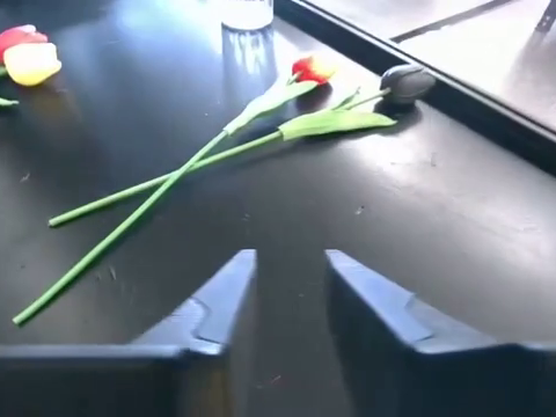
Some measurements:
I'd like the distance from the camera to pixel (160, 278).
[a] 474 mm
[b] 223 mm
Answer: b
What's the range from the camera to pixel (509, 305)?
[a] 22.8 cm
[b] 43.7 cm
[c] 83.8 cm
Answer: a
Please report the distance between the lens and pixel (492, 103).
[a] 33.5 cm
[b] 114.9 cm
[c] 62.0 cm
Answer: a
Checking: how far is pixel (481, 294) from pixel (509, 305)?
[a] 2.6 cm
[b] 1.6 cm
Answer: b
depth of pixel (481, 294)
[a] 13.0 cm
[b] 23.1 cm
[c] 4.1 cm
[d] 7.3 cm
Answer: b
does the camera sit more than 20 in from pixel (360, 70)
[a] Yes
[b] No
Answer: b
